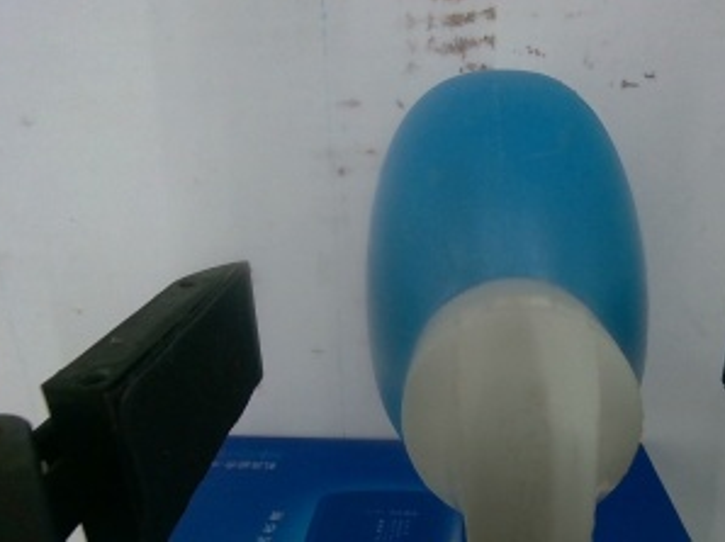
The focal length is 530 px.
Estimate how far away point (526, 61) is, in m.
0.234
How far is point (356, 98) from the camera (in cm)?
24.0
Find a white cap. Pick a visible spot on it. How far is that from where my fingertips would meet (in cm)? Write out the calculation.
Where the fingertips would meet: pixel (483, 286), depth ~ 11.4 cm
White cap: pixel (519, 407), depth ~ 6.4 cm
Ahead = object depth - fingertip depth = 6.4 - 11.4 = -5.0 cm
Right of the fingertips ~ 0.0 cm
Down from the fingertips ~ 1.2 cm
Straight-line distance = sqrt(ahead**2 + right**2 + down**2) = sqrt((-5.0)**2 + 0.0**2 + 1.2**2) = 5.1 cm
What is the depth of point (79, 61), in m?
0.242
